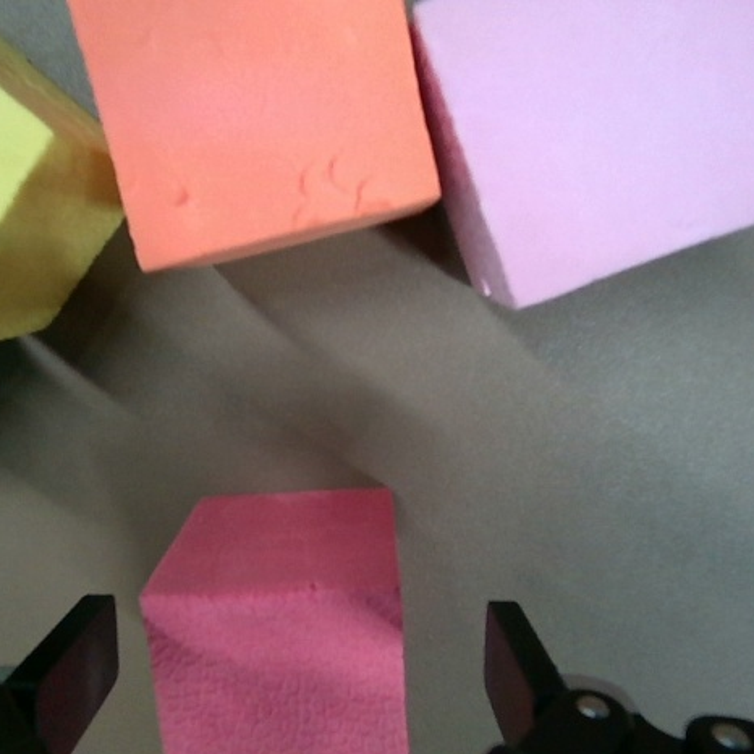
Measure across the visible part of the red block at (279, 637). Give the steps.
Physical size ≈ 5.8 cm
Endpoints: (149, 644), (401, 631)
Apparent size = √((401 - 149)² + (644 - 631)²) = 252 px
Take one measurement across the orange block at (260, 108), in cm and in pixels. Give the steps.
Physical size ≈ 6.0 cm
Endpoints: (108, 138), (416, 78)
Apparent size = √((416 - 108)² + (138 - 78)²) = 314 px
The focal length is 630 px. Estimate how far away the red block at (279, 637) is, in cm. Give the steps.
Depth = focal length · physical size / apparent size = 630 · 5.8 / 252 = 14.5 cm
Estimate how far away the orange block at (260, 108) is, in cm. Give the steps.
Depth = focal length · physical size / apparent size = 630 · 6.0 / 314 = 12.0 cm
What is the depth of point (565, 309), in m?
0.180
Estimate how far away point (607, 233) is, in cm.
11.8
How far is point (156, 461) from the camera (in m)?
0.198
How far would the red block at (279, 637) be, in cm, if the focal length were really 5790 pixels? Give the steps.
Depth = focal length · physical size / apparent size = 5790 · 5.8 / 252 = 133.3 cm
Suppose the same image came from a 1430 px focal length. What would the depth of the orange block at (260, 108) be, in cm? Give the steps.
Depth = focal length · physical size / apparent size = 1430 · 6.0 / 314 = 27.3 cm
